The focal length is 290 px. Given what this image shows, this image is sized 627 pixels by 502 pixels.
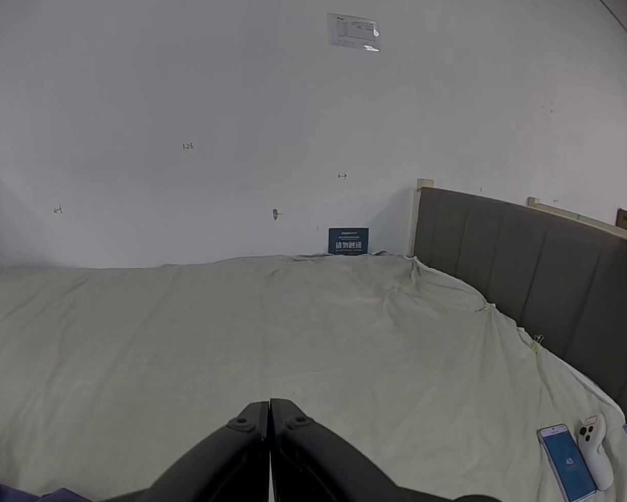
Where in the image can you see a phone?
[569,463]

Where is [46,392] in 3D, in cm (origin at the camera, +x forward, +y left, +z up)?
(32.2, 47.7, -24.8)

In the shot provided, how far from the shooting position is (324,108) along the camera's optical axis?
3.540 feet

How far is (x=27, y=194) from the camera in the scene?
87.3 centimetres

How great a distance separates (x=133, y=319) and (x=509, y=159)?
5.855 ft

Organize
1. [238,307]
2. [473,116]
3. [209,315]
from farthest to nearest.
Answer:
[473,116]
[238,307]
[209,315]

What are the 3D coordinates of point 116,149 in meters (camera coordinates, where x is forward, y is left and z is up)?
(0.943, 0.775, 0.434)

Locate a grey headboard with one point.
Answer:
(553,307)

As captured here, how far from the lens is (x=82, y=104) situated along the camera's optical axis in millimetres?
850

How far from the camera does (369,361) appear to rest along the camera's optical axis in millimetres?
523

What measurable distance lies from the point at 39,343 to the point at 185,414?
45.3 cm

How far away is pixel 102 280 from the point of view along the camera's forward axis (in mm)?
851

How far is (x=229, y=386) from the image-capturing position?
43.9 cm

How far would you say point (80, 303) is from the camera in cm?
66.0

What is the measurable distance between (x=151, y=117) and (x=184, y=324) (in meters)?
0.849

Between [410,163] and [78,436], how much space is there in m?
1.381

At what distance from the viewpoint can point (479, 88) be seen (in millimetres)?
1165

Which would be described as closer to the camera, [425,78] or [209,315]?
[209,315]

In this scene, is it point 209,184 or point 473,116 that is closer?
point 209,184
